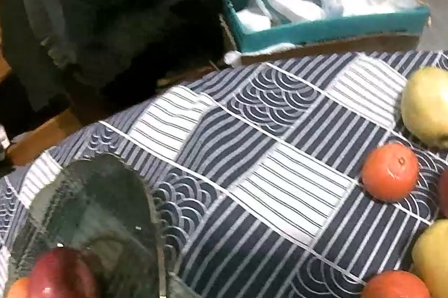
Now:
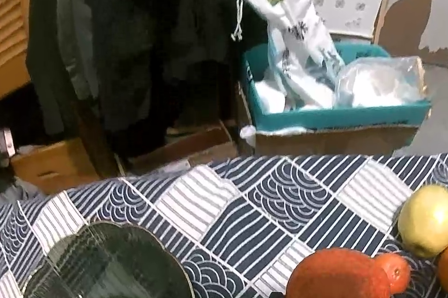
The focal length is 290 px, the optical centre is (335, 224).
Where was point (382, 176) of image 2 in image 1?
[378, 71]
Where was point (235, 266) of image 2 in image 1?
[210, 176]
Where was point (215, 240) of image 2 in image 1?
[189, 154]
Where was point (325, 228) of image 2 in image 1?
[315, 128]
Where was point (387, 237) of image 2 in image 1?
[391, 133]
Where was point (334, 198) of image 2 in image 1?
[324, 96]
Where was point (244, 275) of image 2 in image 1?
[220, 184]
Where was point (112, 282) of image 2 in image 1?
[91, 225]
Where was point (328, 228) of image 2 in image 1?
[318, 127]
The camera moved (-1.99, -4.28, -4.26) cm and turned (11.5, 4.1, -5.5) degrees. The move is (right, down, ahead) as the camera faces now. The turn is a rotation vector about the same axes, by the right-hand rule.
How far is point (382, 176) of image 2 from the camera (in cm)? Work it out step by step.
Same point in image 1: (378, 71)
Lens distortion: too large to triangulate
Depth by eye ~ 34.9 cm
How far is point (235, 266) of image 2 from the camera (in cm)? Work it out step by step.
Same point in image 1: (210, 176)
Lens distortion: too large to triangulate
Depth by eye ~ 24.6 cm
